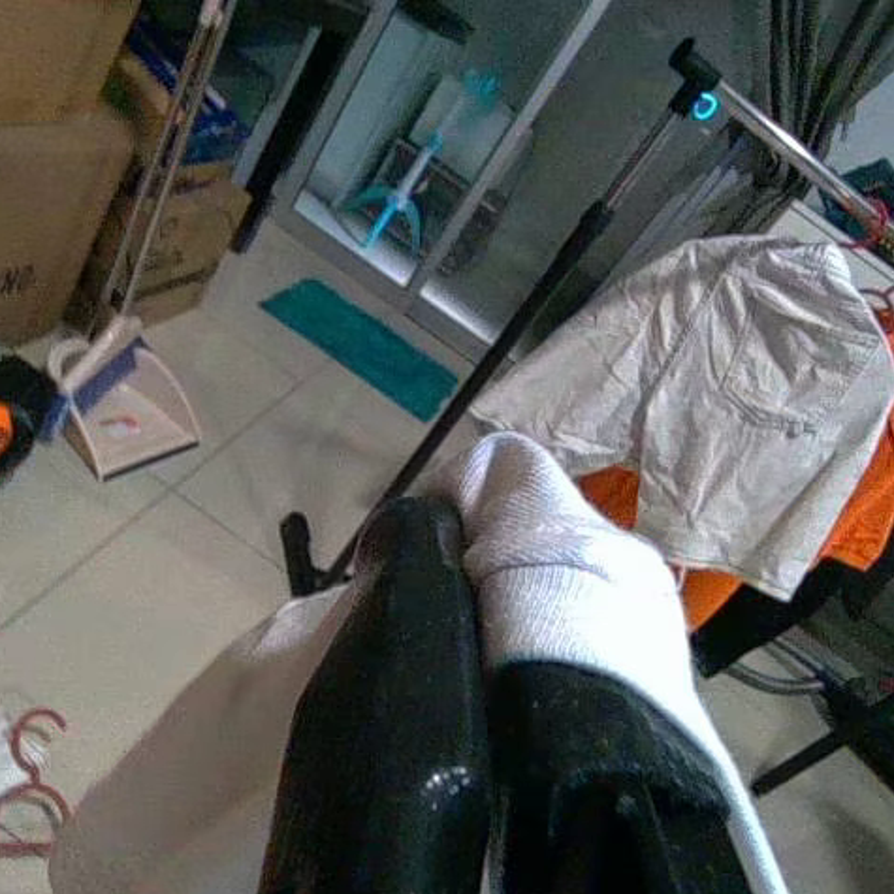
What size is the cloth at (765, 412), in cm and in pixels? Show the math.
Real size ≈ 41.0 cm
Edge pixels: (603, 293), (858, 481)
Size in the image = √((858 - 603)² + (481 - 293)²) = 317 px
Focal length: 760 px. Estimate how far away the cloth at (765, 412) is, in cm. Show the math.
Depth = focal length × real size / size in the image = 760 × 41.0 / 317 = 98.3 cm
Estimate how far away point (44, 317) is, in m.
1.22
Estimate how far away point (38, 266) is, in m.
1.12
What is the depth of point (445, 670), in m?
0.06
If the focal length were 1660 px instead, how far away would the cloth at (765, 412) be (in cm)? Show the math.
Depth = focal length × real size / size in the image = 1660 × 41.0 / 317 = 214.7 cm
